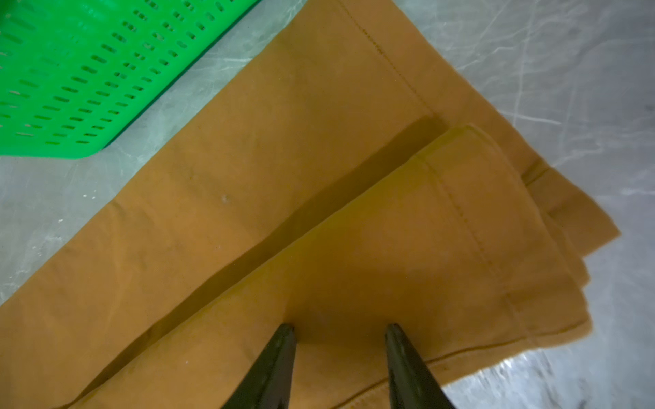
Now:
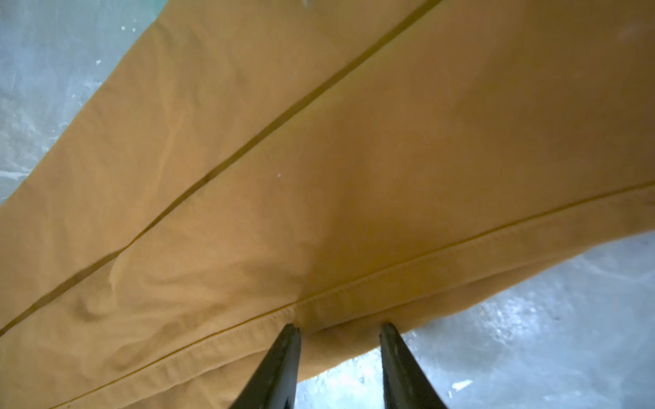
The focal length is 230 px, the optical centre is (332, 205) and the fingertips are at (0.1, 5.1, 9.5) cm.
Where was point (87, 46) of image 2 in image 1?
[52, 207]
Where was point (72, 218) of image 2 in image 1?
[18, 366]
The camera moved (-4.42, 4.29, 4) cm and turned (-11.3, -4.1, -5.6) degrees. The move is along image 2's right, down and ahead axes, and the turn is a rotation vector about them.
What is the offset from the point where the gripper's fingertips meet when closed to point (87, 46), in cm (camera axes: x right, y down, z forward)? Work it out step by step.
In image 1: (52, 207)
Lens distortion: small, but non-square pixels can throw off triangulation
Estimated depth ≈ 15.6 cm
Right of the camera ≈ -16.7 cm
Down from the camera ≈ -10.1 cm
From the fingertips = (right, down, depth) - fingertips = (-16.7, -10.1, 15.6) - (0.1, 5.1, 9.5) = (-16.8, -15.2, 6.1) cm
Between the fingers? no
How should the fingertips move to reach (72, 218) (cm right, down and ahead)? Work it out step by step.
In image 1: (18, 366)
Lens distortion: small, but non-square pixels can throw off triangulation
Estimated depth ≈ 16.1 cm
Right of the camera = (x - centre x) × depth / focal length = (72 - 332) × 16.1 / 230 = -18.2 cm
Down from the camera = (y - centre y) × depth / focal length = (218 - 205) × 16.1 / 230 = 0.9 cm
From the fingertips = (right, down, depth) - fingertips = (-18.2, 0.9, 16.1) - (0.1, 5.1, 9.5) = (-18.3, -4.2, 6.6) cm
Between the fingers? no
